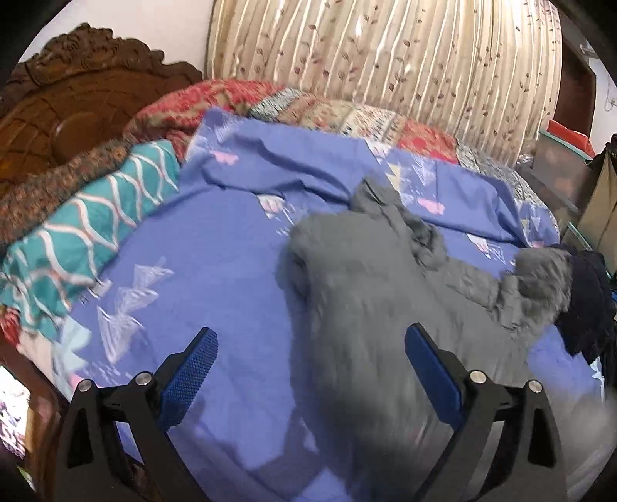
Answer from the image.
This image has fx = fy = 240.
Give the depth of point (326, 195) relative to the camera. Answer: About 56.4 centimetres.
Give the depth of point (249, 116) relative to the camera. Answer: About 61.8 centimetres.
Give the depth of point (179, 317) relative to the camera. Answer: About 29.4 centimetres.
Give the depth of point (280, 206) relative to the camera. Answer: About 54.5 centimetres.
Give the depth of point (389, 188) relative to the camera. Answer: About 56.7 centimetres.
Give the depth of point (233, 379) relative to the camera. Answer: About 24.5 centimetres.
